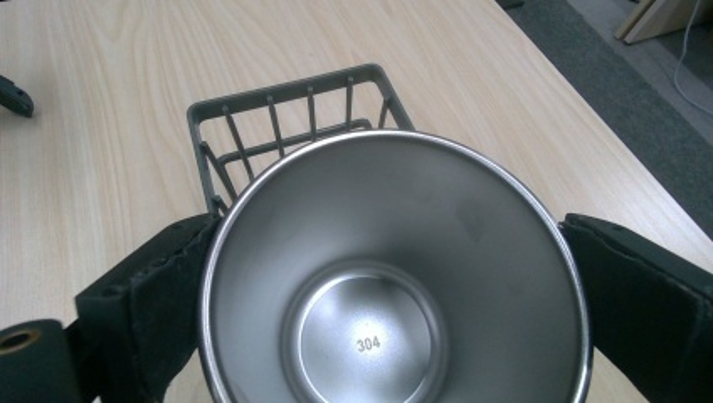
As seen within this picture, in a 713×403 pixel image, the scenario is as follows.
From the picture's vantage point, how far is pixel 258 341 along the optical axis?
8.4cm

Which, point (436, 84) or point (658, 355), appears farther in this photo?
point (436, 84)

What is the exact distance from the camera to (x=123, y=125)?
0.278 m

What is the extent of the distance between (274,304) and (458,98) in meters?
0.269

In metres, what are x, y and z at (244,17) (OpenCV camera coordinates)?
(-0.104, -0.172, 0.341)

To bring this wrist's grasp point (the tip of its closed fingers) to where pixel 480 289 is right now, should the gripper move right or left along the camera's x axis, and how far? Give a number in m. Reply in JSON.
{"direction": "right", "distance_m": 0.022}

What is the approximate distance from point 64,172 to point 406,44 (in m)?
0.293

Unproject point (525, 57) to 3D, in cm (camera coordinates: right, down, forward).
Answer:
(15.8, -13.4, 33.9)

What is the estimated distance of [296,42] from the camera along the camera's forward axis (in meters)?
0.329

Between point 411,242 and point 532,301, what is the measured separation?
32 millimetres

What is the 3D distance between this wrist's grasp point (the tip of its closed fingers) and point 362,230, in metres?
0.016

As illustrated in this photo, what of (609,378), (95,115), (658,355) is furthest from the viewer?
(95,115)

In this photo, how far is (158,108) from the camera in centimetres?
28.7

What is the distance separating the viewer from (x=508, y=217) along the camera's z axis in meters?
0.084

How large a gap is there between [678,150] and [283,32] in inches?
50.94

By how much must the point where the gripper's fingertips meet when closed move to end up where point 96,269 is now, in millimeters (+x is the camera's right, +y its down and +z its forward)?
(-171, 36, 114)

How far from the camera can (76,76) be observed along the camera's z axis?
0.297 metres

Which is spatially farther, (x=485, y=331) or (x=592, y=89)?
(x=592, y=89)

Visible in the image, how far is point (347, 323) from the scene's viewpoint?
4.18 inches

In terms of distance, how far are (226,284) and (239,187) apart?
0.194 metres

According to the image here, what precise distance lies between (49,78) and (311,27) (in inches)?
8.72

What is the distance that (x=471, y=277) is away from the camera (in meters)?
0.093

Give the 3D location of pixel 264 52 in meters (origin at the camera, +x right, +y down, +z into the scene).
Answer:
(-0.080, -0.131, 0.321)

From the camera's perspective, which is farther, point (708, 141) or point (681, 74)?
point (681, 74)

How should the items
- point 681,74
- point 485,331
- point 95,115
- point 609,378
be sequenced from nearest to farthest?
1. point 485,331
2. point 609,378
3. point 95,115
4. point 681,74

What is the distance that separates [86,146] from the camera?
0.267 meters

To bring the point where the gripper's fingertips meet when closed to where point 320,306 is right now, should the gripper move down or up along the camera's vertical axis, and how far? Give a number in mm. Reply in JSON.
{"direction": "down", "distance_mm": 24}
